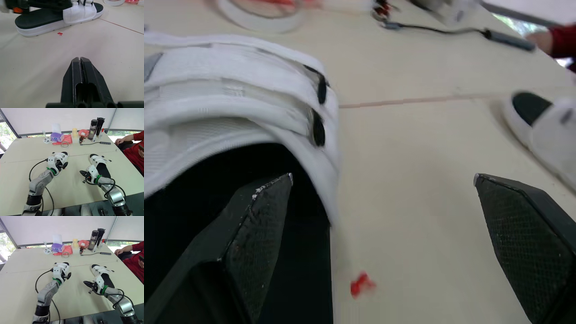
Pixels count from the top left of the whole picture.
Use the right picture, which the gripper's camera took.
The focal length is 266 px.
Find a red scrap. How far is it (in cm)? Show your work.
Pixel: (360, 284)
Endpoints: (351, 294), (369, 278)
Apparent span = √((369 - 351)² + (294 - 278)²) = 24 px
Real span ≈ 1.3 cm
Depth = focal length × real span / apparent span = 266 × 1.3 / 24 = 14.4 cm
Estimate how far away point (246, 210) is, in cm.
6.7
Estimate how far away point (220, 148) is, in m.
0.11
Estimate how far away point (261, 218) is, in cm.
7.3
